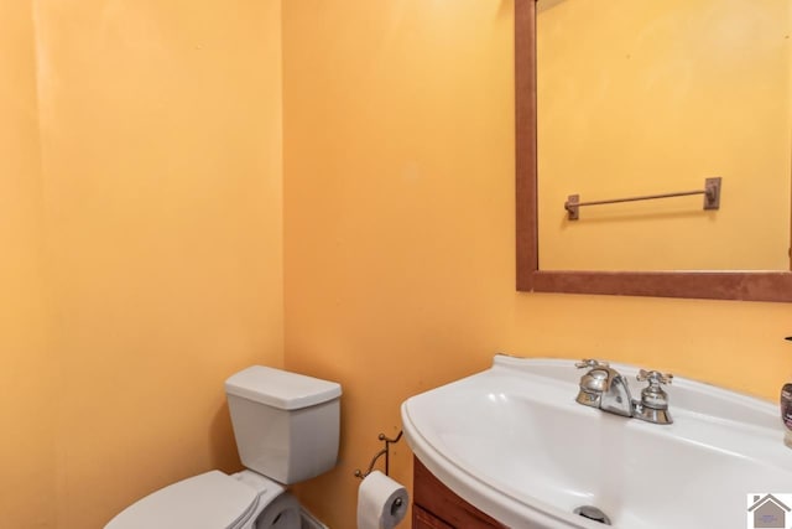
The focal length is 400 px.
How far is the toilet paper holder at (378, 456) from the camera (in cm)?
121.5
